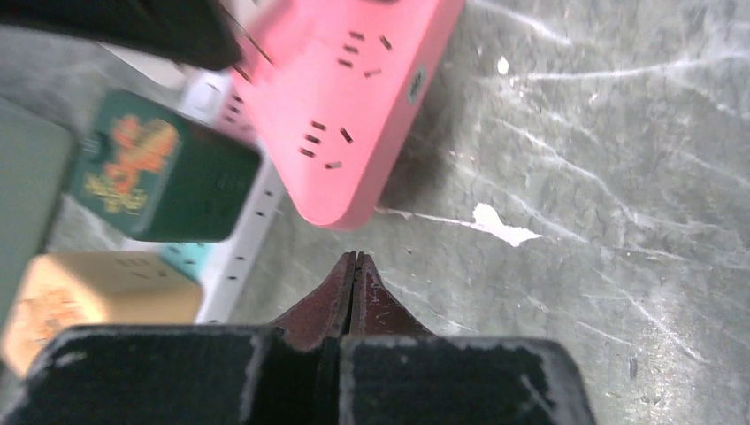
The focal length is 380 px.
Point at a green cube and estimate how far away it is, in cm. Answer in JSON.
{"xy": [164, 173], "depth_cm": 15.6}
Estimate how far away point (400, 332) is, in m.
0.07
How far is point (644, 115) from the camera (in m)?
0.17
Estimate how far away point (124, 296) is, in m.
0.18
